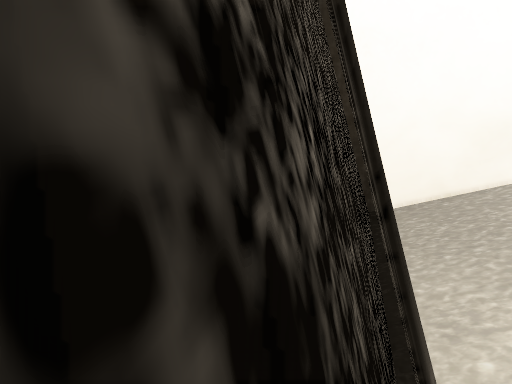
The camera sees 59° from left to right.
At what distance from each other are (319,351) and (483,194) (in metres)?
3.05

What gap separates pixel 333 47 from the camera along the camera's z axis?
3.15 m

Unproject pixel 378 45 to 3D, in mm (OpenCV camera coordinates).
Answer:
(832, -995, 3043)

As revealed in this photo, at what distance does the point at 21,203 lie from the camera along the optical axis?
2.61 inches

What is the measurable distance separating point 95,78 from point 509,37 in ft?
11.09

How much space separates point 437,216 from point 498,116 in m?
0.86

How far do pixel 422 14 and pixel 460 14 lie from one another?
9.25 inches

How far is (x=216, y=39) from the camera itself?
0.648 ft

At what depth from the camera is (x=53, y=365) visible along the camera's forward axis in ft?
0.21

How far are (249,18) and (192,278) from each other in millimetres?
221

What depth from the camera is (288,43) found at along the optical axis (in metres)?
0.49

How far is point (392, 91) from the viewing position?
10.090 feet

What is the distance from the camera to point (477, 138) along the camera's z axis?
3016mm

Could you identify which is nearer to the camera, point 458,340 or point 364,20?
point 458,340

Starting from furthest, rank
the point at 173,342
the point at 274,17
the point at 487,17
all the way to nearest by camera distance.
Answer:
the point at 487,17 > the point at 274,17 > the point at 173,342

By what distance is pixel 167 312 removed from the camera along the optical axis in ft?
0.33

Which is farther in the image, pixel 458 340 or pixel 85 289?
pixel 458 340

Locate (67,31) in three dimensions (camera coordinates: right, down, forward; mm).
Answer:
(-37, -32, 88)

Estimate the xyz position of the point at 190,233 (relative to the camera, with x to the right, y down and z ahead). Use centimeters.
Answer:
(-1.8, 1.1, 12.3)

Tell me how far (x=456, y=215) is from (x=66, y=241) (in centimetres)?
283.5

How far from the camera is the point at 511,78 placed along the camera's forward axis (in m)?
2.91

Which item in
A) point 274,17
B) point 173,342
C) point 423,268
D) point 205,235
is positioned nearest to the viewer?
point 173,342
